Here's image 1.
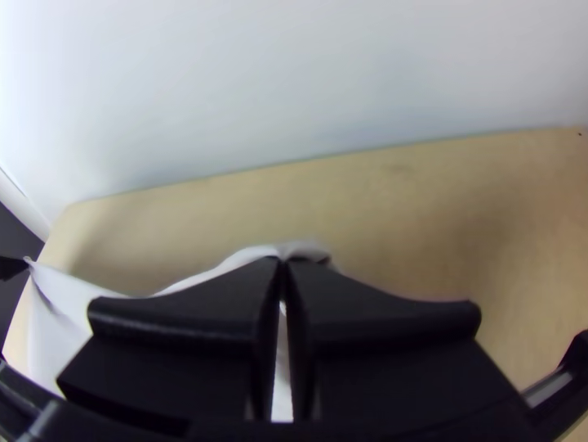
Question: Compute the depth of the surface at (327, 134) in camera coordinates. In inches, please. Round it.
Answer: 15

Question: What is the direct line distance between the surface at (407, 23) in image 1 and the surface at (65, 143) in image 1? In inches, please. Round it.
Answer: 25

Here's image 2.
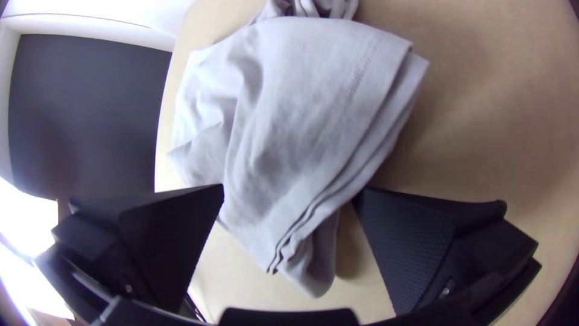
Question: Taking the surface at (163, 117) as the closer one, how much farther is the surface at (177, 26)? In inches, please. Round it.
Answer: 7

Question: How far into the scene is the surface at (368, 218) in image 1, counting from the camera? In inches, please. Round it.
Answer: 11

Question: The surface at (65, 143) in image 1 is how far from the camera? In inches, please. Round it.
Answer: 17

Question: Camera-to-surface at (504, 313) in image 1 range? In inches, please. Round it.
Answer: 7

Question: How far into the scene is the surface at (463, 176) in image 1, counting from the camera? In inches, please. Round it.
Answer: 11

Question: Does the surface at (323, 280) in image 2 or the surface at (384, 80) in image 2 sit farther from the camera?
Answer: surface at (323, 280) in image 2

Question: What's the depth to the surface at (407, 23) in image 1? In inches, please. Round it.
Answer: 9

